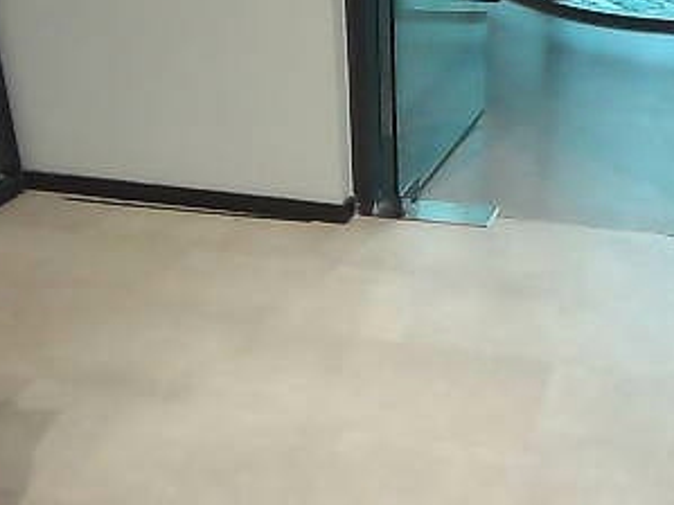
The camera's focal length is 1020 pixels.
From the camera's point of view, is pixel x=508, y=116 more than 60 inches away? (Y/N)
Y
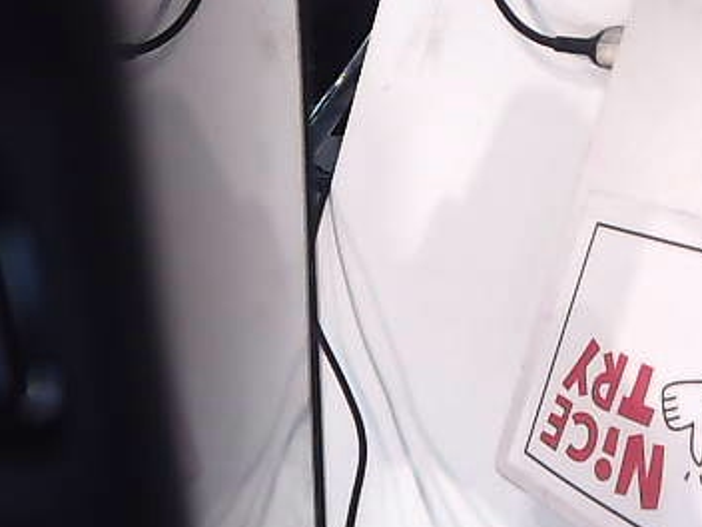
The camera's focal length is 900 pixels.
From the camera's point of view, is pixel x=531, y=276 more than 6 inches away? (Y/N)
Y
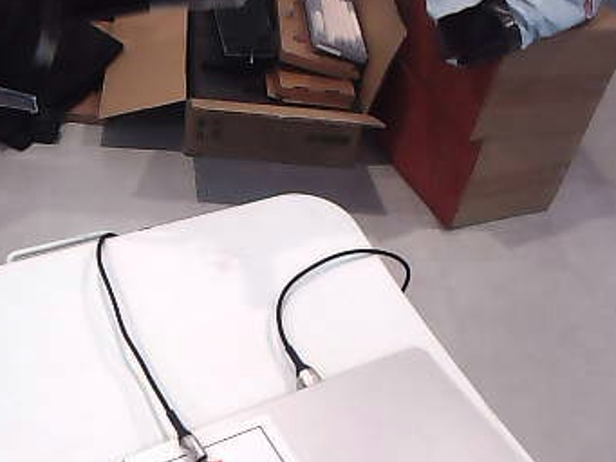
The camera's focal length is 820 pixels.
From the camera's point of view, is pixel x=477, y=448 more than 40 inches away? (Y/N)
N
